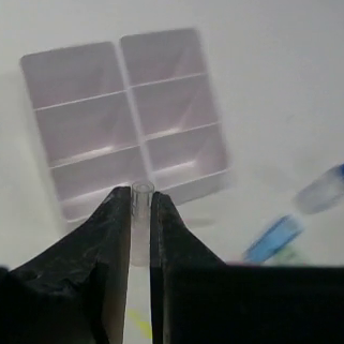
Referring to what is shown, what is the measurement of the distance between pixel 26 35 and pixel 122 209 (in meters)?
0.497

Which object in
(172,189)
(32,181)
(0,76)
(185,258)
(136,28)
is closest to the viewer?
(185,258)

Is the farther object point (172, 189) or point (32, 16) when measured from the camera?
point (32, 16)

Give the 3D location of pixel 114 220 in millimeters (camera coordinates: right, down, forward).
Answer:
(-15, 13, 111)

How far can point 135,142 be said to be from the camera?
0.418 metres

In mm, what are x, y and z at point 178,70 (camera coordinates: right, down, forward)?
(7, -118, 483)

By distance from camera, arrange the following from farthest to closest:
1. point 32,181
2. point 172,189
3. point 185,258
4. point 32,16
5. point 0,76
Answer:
point 32,16 → point 0,76 → point 32,181 → point 172,189 → point 185,258

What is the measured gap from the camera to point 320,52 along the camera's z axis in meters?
0.685

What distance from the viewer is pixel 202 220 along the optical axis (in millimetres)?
497

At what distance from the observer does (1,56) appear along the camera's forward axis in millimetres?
521

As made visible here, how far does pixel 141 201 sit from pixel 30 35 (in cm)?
49.0

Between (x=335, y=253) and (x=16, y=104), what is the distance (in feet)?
1.404

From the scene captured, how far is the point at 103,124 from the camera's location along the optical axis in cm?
43.9

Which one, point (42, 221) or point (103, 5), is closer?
point (42, 221)

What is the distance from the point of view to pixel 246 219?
0.514m

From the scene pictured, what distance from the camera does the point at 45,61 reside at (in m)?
0.386

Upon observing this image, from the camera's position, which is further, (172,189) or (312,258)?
(312,258)

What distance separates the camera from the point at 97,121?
429 millimetres

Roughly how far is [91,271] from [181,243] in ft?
0.082

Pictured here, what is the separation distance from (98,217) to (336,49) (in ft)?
2.264

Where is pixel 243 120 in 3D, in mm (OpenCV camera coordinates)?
(98, -71, 579)

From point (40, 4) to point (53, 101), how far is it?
229mm

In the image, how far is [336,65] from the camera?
0.682 metres
